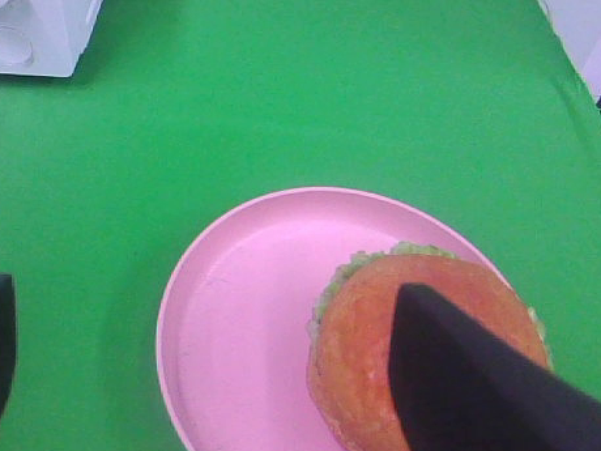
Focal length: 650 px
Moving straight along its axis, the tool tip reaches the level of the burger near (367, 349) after 12.6 centimetres.
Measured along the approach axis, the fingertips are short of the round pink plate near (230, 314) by 21.3 centimetres.
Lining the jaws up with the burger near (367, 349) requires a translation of 6.9 centimetres to the right and 10.3 centimetres down.
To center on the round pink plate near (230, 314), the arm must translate right.
